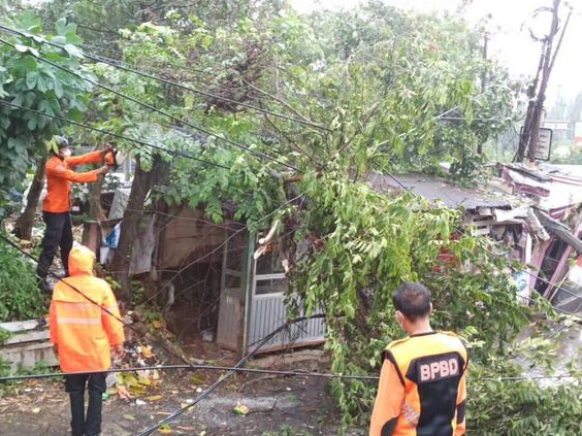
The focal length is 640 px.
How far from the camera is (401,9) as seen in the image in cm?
1242

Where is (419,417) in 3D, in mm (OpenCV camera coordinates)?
(596, 930, 2969)

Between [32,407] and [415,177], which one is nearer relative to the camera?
[32,407]

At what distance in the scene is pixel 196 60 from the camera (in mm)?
7246

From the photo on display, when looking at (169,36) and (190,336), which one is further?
(190,336)

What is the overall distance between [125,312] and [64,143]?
213cm

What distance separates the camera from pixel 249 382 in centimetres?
728

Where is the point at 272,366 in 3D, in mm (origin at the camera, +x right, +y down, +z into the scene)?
(-230, 1883, 8050)

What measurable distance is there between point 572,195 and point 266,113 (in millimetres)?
8573

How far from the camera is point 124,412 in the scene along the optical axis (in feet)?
19.6

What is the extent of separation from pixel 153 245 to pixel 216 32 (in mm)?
2790

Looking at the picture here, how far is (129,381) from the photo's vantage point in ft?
21.8

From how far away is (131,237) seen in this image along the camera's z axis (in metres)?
7.92

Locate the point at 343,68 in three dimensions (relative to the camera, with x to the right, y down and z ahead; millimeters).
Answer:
(541, -1557, 6633)

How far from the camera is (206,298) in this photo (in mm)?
8734

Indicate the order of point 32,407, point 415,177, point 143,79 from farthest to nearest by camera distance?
point 415,177, point 143,79, point 32,407

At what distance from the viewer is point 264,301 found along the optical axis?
26.8ft

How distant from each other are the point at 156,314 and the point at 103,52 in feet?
13.0

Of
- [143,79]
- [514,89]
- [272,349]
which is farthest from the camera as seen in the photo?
[514,89]

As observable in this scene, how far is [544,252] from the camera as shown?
1256 centimetres

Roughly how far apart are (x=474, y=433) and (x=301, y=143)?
10.3ft

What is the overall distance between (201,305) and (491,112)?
6113 millimetres

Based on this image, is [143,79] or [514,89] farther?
[514,89]
